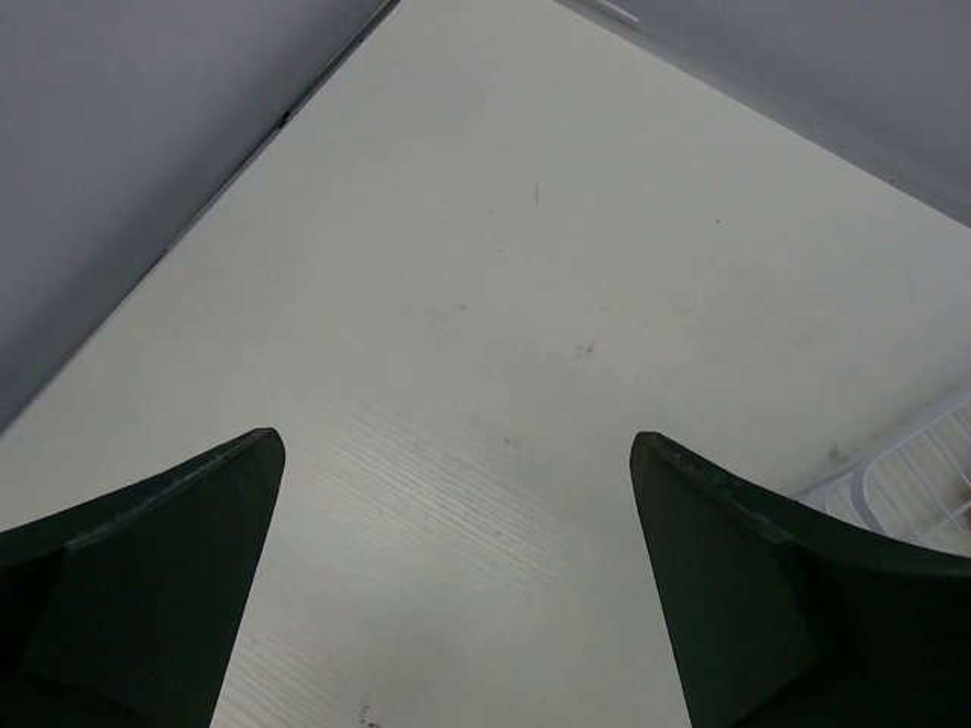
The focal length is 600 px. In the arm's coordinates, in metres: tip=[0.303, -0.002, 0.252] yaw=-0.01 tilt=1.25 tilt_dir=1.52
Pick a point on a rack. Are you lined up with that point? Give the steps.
Rack: at (911, 472)
Where the gripper would land, going straight down: (417, 534)
Error right in the image ≈ 0.352 m
Error up in the image ≈ 0.049 m
Image right, in the arm's axes = (cos(yaw), sin(yaw)) = (cos(-0.01), sin(-0.01)) = (1.000, -0.010)
Image up, in the arm's axes = (-sin(yaw), cos(yaw)) = (0.010, 1.000)
Move = error right × image right + error up × image up = 0.352 × (1.000, -0.010) + 0.049 × (0.010, 1.000) = (0.352, 0.045) m
New position = tip + move = (0.303, -0.002) + (0.352, 0.045) = (0.655, 0.043) m
Length of the move = √(0.352² + 0.045²) = 0.355 m
Lined up (within 0.02 m)? 0.355 ≥ 0.02, so no
